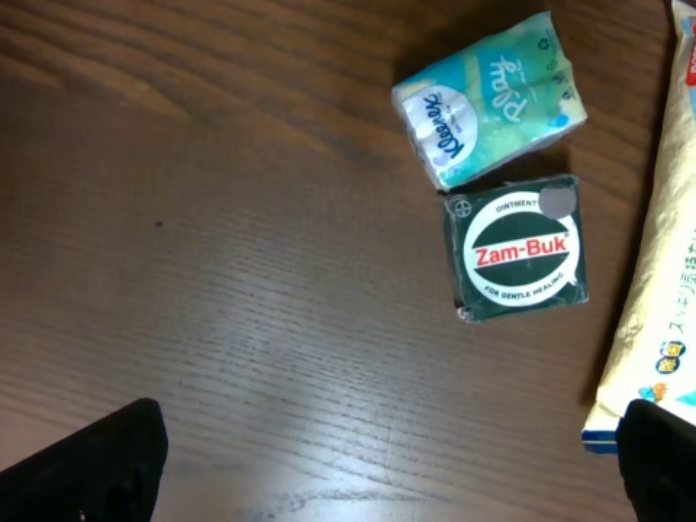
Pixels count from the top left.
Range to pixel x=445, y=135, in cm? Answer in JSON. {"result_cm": 20.4}
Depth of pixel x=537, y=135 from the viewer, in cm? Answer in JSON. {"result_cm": 20.2}
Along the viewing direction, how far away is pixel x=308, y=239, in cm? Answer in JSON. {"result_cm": 24.7}
